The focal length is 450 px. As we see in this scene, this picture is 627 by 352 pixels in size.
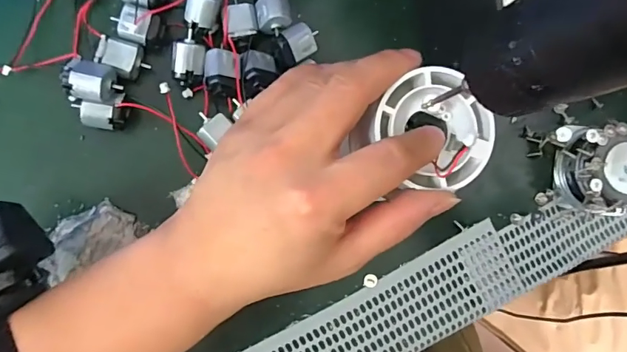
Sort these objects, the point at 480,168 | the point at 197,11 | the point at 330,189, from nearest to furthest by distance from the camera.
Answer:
the point at 330,189 → the point at 480,168 → the point at 197,11

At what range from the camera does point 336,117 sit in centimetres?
17.3

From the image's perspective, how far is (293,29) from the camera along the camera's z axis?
0.819 ft

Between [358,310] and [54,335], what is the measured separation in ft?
0.527

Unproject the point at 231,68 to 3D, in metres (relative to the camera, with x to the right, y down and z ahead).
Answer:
(-0.044, -0.058, 0.241)

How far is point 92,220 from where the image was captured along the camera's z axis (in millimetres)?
247

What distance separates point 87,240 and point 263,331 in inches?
4.39

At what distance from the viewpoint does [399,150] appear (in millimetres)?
165

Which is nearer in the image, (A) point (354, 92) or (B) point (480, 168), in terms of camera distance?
(A) point (354, 92)

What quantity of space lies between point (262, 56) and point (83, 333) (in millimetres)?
160

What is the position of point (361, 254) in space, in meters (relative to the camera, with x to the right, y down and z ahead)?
(0.020, 0.033, 0.187)

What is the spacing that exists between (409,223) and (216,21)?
155 millimetres

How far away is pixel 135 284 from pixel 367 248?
98mm

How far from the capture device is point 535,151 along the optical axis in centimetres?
28.9

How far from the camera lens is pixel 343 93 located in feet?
0.568

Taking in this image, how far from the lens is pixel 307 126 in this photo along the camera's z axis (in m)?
0.171

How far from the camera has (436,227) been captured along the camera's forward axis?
280 millimetres

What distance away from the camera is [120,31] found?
23.8cm

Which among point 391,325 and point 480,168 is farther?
point 391,325

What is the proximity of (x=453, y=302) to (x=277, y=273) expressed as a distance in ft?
0.489

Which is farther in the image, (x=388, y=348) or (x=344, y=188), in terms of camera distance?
(x=388, y=348)

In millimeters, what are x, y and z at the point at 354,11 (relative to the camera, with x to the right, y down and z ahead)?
(25, -100, 273)

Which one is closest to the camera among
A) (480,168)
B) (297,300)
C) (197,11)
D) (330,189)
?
(330,189)
